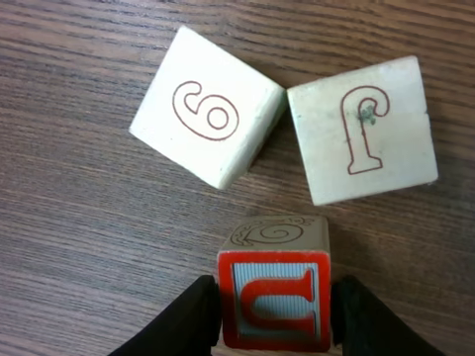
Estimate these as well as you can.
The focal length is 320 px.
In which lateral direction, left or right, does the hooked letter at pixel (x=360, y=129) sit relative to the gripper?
right
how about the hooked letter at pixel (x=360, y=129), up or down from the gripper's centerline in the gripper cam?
up
